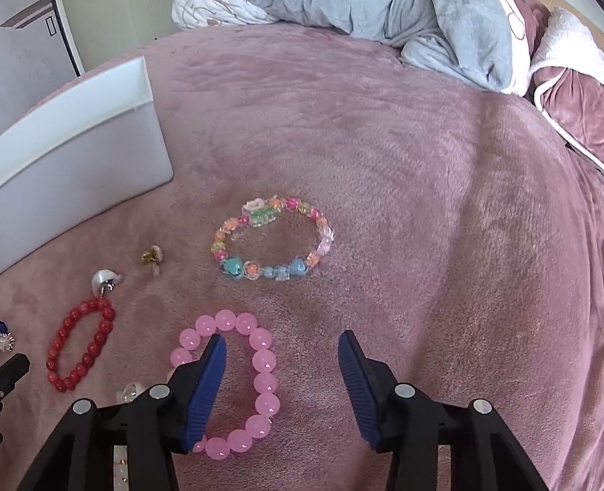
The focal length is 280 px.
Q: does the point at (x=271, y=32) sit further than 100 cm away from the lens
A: nope
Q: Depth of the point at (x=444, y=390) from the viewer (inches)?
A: about 4.7 in
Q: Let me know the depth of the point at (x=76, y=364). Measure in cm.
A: about 12.8 cm
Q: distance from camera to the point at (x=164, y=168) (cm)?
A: about 22.5 cm
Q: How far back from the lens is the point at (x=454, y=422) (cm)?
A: about 6.2 cm
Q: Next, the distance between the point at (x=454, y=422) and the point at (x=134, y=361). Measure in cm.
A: about 16.6 cm
